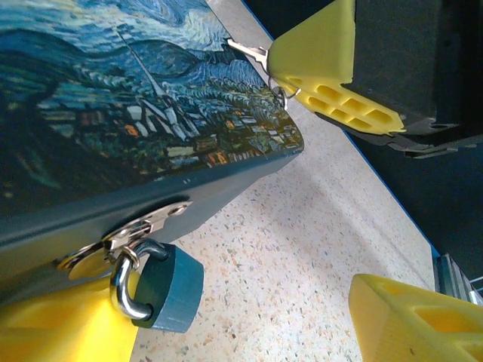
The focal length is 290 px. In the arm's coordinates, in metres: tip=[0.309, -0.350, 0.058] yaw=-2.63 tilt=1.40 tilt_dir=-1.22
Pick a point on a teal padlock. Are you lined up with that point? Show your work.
Teal padlock: pixel (167, 283)
Where the gripper would land, going straight down: (167, 332)
Gap right in the image ~ -0.025 m
Gap up in the image ~ -0.008 m, ignoring height (the point only appears above the landing spot because of the viewpoint)
Image right, in the arm's axes = (cos(yaw), sin(yaw)) = (cos(-2.63), sin(-2.63)) = (-0.872, -0.490)
Image up, in the arm's axes = (-sin(yaw), cos(yaw)) = (0.490, -0.872)
Move = gap right * image right + gap up * image up = -0.025 * (-0.872, -0.490) + (-0.008) * (0.490, -0.872) = (0.018, 0.019) m
Goal = tip + move = (0.309, -0.350) + (0.018, 0.019) = (0.327, -0.331) m
Length of the move = sqrt(0.018**2 + 0.019**2) = 0.026 m
Lined up (within 0.02 m)? 0.026 >= 0.02, so no
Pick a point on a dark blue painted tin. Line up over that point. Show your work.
Dark blue painted tin: pixel (113, 105)
Where the gripper would land, going straight down: (167, 332)
Gap right in the image ~ -0.059 m
Gap up in the image ~ 0.005 m
Image right, in the arm's axes = (cos(yaw), sin(yaw)) = (cos(-2.63), sin(-2.63)) = (-0.872, -0.490)
Image up, in the arm's axes = (-sin(yaw), cos(yaw)) = (0.490, -0.872)
Move = gap right * image right + gap up * image up = -0.059 * (-0.872, -0.490) + 0.005 * (0.490, -0.872) = (0.054, 0.025) m
Goal = tip + move = (0.309, -0.350) + (0.054, 0.025) = (0.363, -0.325) m
Length of the move = sqrt(0.054**2 + 0.025**2) = 0.060 m
Lined up already (within 0.02 m)? 0.060 >= 0.02, so no
